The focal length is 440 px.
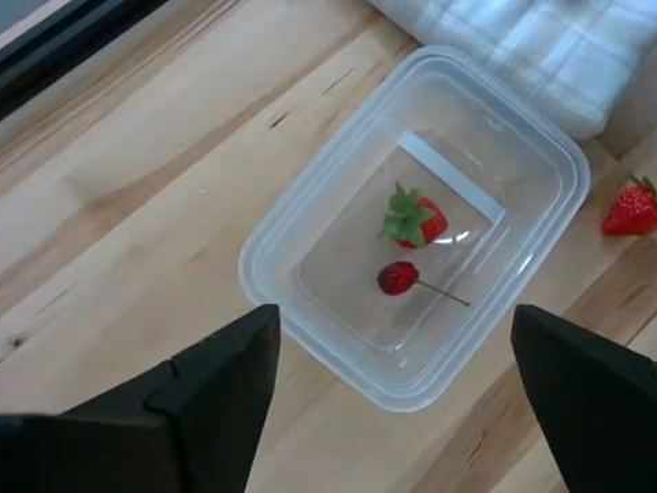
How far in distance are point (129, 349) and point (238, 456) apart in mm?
211

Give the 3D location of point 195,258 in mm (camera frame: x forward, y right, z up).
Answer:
(274, -79, -7)

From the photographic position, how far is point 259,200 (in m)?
0.28

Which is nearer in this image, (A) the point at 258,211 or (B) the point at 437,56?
(B) the point at 437,56

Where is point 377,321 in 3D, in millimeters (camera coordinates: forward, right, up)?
(268, 30, -45)

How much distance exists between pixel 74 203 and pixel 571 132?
302mm

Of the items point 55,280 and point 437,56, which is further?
point 55,280

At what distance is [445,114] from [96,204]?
22.5 centimetres

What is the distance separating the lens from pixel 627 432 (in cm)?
6.4

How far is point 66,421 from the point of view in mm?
41

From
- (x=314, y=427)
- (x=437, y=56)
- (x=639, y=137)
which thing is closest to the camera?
(x=437, y=56)

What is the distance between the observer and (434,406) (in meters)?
0.26

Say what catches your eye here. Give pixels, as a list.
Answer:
- tub (418, 254)

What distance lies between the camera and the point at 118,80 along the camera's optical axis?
0.949 feet

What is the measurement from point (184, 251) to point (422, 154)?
16.0 cm

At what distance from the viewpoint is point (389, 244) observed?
27.4 cm

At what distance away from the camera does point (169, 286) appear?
27.1cm

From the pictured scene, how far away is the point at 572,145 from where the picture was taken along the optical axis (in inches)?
8.98
